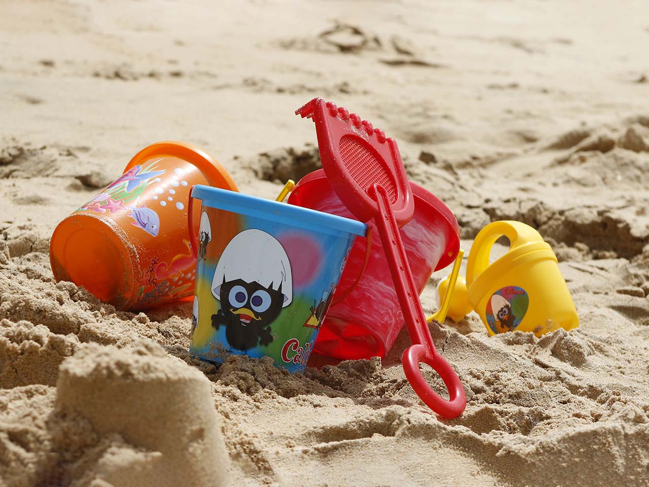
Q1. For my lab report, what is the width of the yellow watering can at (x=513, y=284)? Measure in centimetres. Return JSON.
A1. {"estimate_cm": 12.0}

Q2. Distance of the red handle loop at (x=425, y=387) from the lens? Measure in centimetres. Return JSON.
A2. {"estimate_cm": 91.1}

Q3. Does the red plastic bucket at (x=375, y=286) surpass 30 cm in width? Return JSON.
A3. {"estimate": false}

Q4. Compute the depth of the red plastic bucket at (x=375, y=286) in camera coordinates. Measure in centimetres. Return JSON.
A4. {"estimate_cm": 105.3}

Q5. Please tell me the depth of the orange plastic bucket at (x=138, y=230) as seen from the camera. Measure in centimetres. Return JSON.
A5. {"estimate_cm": 105.1}

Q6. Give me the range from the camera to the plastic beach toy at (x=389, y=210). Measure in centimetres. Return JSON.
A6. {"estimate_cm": 100.2}

